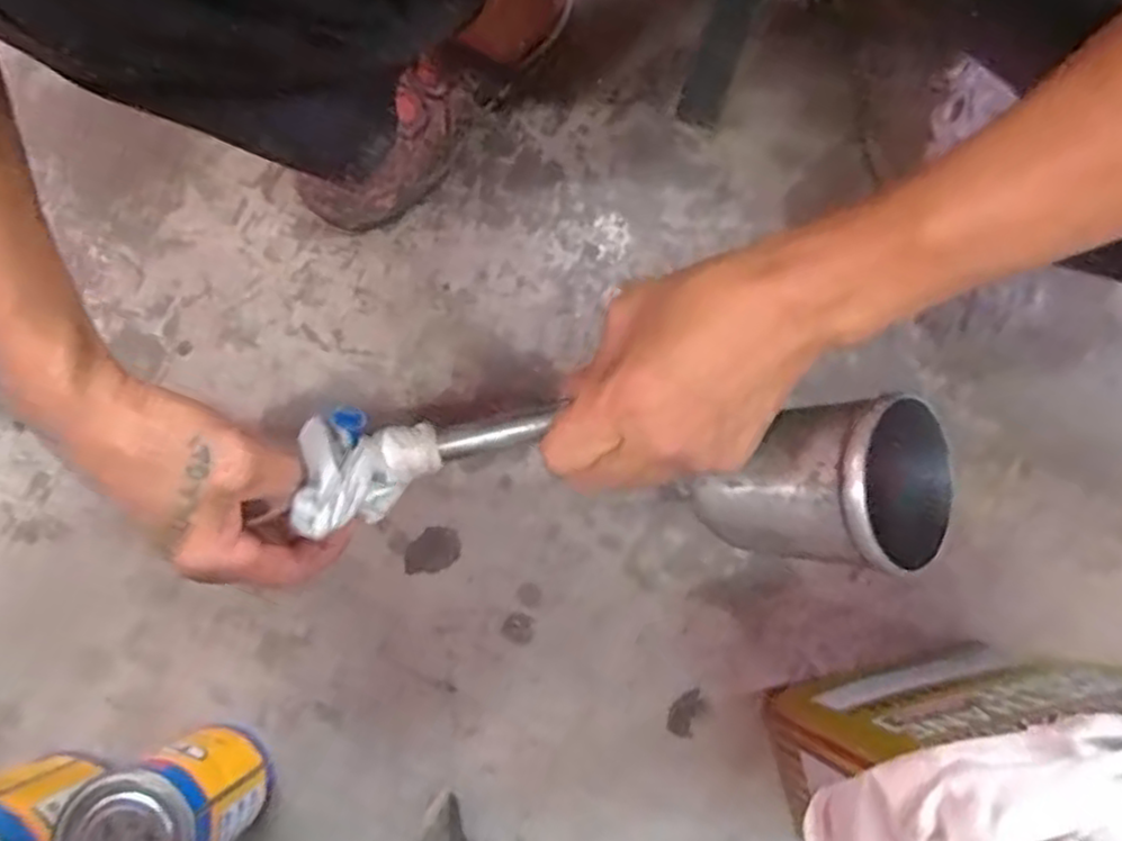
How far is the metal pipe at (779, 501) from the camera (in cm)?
37.4
